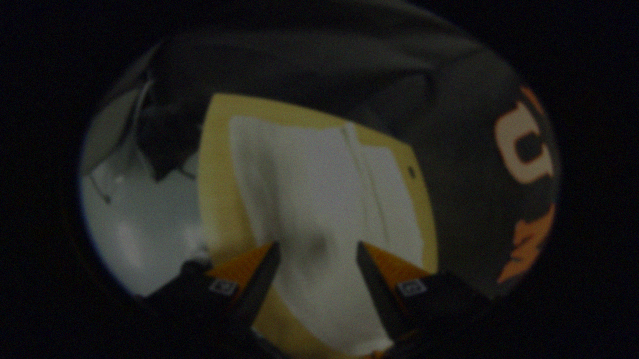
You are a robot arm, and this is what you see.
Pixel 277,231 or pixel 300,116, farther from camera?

pixel 300,116

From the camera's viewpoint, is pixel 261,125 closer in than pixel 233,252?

no

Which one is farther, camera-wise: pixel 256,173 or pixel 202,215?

pixel 256,173

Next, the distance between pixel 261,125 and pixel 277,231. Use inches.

7.0 inches

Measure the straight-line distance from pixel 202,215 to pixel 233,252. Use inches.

2.4 inches

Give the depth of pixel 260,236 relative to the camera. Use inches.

6.7 inches

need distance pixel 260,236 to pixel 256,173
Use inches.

3.5 inches

